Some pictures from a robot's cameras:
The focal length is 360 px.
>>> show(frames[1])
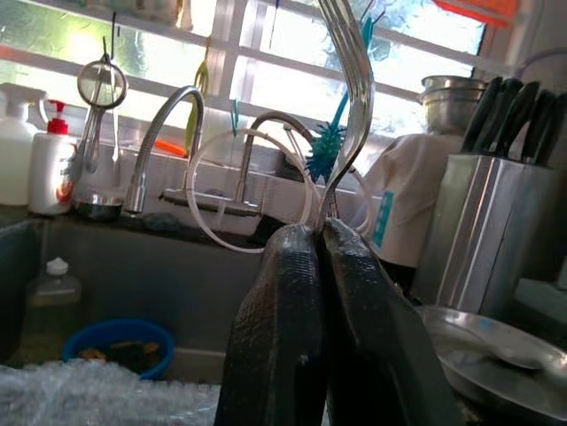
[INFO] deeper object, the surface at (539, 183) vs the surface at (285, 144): The surface at (285, 144).
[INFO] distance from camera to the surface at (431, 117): 67.3 cm.
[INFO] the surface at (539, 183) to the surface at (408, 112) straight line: 36.1 cm.
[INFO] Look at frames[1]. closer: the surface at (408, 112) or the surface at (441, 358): The surface at (441, 358).
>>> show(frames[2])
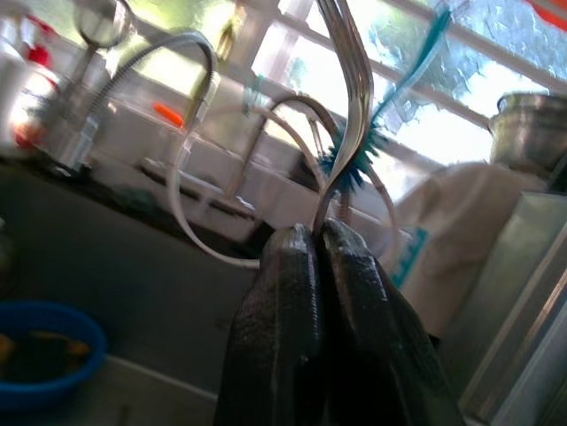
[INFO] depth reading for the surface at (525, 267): 31.8 cm.
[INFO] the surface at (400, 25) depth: 56.7 cm.
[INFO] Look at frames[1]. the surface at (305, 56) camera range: 71.1 cm.
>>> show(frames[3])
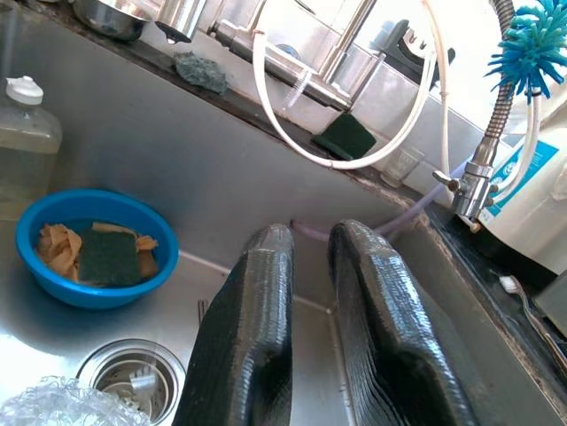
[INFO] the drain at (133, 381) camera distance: 35.4 cm.
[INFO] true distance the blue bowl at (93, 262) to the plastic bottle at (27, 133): 15.1 cm.
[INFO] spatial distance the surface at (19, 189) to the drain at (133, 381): 25.1 cm.
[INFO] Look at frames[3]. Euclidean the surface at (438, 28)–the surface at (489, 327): 31.6 cm.
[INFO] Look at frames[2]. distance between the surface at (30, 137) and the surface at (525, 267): 63.4 cm.
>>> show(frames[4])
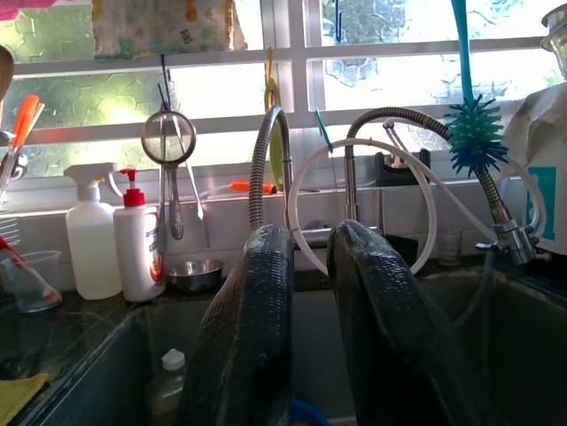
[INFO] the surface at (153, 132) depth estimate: 53.8 cm.
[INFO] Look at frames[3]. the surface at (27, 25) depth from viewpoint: 35.5 cm.
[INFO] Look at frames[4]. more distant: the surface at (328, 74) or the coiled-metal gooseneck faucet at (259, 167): The surface at (328, 74).
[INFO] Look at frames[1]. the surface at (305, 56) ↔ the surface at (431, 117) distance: 27.6 cm.
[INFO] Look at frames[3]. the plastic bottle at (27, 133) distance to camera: 36.1 cm.
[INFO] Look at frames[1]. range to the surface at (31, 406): 20.3 cm.
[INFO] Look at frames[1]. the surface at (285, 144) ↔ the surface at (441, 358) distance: 45.2 cm.
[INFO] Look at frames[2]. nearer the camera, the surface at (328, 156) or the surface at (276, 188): The surface at (328, 156).
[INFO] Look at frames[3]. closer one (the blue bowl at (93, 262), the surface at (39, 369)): The surface at (39, 369).
